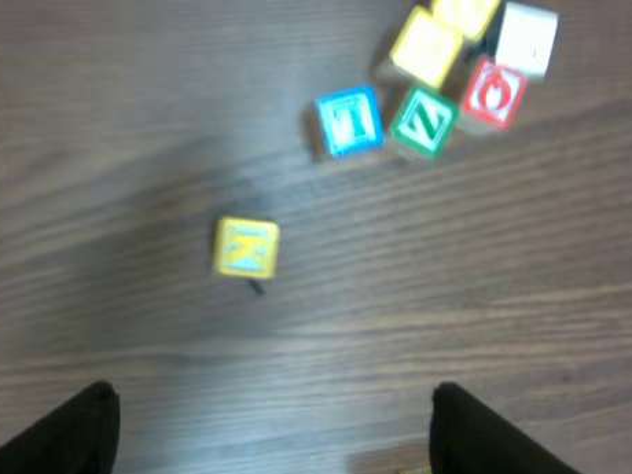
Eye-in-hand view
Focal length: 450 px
(1) If this photo were rotated 90 degrees clockwise, would the yellow-faced block @ (246, 242) be below or above the red-faced block @ (496, 87)?
Solution: above
(2) Which is horizontally closer to the image's left edge, the red-faced block @ (496, 87) or the yellow-faced block @ (246, 242)?
Solution: the yellow-faced block
